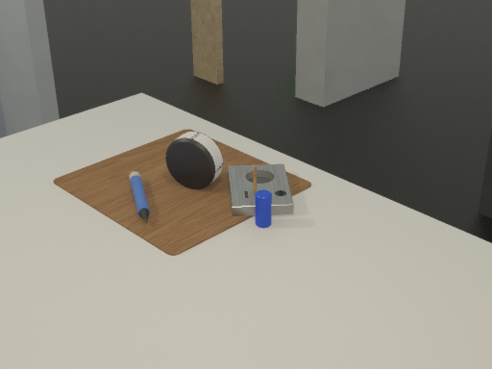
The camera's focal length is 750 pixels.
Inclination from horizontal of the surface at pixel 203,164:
90 deg
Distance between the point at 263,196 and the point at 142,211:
17.5 centimetres
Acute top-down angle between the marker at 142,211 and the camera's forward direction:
14 deg
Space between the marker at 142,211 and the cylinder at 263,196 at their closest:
15.1 centimetres
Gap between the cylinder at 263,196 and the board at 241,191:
1.0 centimetres
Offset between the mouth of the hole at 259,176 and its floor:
1.2 centimetres
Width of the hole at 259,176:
4.4 centimetres
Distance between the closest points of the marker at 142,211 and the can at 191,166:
4.4 centimetres
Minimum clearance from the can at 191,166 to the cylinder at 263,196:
9.8 centimetres
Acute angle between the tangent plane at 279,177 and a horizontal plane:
2 deg
